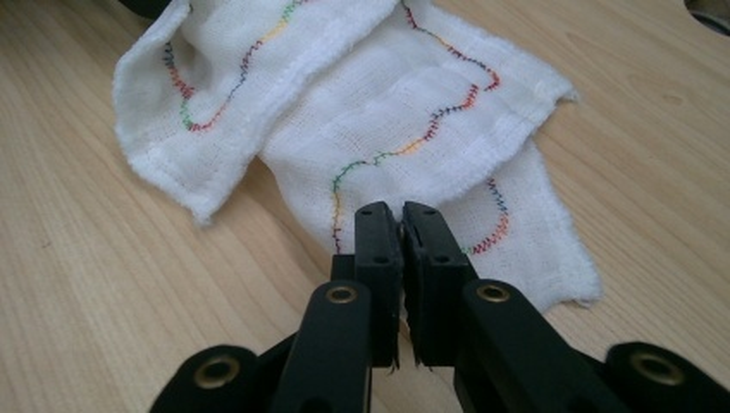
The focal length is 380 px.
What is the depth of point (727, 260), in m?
0.147
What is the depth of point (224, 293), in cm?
12.7
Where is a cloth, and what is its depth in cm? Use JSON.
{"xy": [396, 123], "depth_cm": 13.9}
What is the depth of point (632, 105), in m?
0.184
